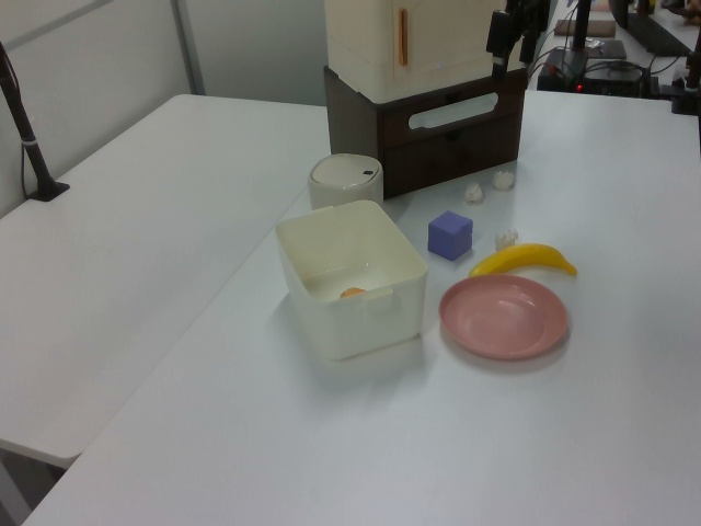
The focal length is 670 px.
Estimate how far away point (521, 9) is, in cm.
98.1
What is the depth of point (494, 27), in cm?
97.3
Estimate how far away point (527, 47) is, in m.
1.076
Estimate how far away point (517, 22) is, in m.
0.987
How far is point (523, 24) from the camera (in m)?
0.990
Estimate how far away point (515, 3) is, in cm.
97.0
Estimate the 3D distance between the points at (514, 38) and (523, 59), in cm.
10.6
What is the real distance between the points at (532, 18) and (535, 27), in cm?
2.5
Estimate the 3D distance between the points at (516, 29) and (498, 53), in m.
0.052
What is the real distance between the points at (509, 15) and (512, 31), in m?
0.049
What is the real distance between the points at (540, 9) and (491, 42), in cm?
12.8
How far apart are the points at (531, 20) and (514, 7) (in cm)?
6.1
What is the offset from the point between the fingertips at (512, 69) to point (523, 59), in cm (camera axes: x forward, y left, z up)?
2.8, -2.5, 2.4
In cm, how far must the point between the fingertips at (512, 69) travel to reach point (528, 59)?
4.4
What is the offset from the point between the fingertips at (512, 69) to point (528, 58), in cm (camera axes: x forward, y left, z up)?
2.1, -3.2, 2.4
